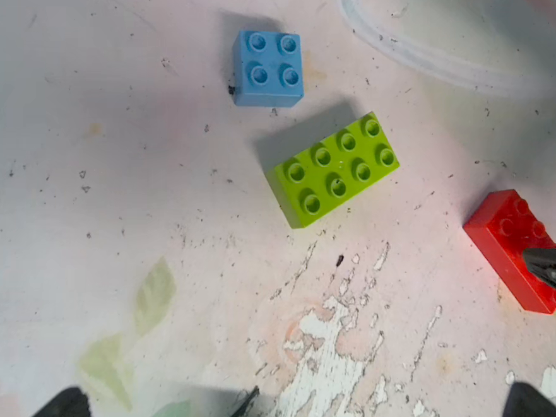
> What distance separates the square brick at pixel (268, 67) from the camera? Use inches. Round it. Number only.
8
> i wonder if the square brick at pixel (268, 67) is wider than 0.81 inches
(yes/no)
yes
